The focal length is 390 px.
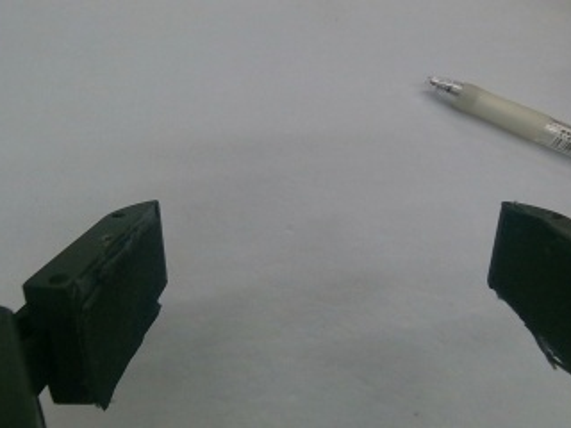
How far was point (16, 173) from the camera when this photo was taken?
14.2 cm

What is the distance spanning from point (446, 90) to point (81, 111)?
0.160 meters

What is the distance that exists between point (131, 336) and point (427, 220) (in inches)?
4.37

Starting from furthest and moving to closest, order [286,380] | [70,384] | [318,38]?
1. [318,38]
2. [286,380]
3. [70,384]

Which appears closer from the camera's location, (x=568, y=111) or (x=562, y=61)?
(x=568, y=111)

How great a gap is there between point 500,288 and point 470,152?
9.0cm

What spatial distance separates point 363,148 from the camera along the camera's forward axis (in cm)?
16.3

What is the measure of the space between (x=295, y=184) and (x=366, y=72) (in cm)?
7.9

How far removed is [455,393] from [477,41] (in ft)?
0.610

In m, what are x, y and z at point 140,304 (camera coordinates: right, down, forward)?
(-0.030, 0.019, 0.081)

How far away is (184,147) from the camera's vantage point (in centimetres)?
15.5

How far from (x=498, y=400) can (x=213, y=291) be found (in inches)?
3.61

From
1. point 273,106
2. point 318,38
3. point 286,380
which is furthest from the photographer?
point 318,38

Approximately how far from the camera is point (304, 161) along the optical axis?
0.156 m

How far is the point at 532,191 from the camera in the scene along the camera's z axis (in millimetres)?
157

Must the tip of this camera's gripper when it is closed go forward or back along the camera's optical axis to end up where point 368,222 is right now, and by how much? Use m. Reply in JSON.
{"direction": "forward", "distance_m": 0.030}

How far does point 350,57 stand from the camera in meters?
0.195

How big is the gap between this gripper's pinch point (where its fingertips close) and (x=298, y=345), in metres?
0.033

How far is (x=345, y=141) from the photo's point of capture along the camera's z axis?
164 millimetres

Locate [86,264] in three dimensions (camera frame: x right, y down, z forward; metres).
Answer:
(-0.033, 0.009, 0.065)

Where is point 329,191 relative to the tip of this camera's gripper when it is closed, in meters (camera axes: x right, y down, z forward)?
(0.007, -0.016, 0.036)

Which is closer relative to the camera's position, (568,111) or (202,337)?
(202,337)

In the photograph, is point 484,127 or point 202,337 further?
point 484,127

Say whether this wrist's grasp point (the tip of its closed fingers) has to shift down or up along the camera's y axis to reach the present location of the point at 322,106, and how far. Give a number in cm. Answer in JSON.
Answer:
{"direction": "up", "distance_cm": 5.6}

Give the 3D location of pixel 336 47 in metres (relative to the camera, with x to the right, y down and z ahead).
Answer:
(0.026, -0.086, 0.199)

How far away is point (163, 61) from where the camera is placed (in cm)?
18.2

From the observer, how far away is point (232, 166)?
0.152 m
